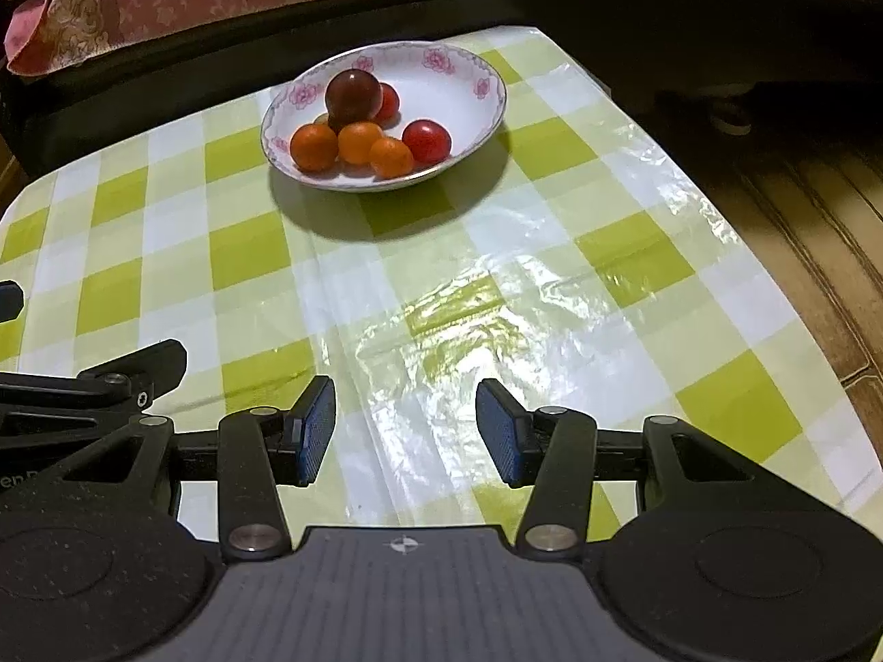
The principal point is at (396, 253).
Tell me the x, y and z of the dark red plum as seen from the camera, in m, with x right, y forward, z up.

(-0.037, 0.337, 0.119)

